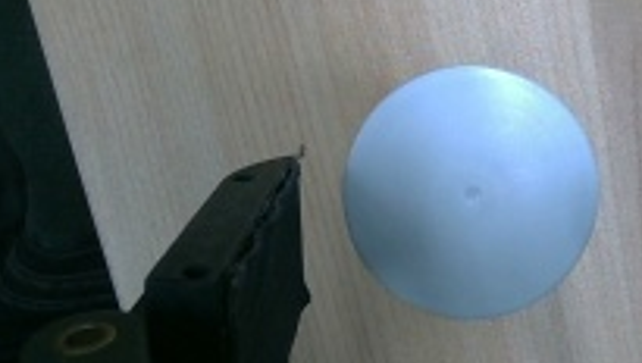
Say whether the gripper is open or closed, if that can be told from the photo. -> Can't tell from this view
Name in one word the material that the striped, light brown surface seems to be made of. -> Wood
Between point x=468, y=261 and point x=393, y=14, which is further from where the shot was taken? -> point x=393, y=14
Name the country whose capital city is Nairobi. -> Nairobi is the capital of Kenya.
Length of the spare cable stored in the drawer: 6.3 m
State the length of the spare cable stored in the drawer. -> The spare cable is 6.3 m long.
Looking at this photo, what's the depth of point x=258, y=245? I need it in cm. -> 8.2 cm
How far from the camera would you say the pale cap located at x=471, y=192 is? I need it in cm. -> 10.5 cm
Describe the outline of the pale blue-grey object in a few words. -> Round, like a circle
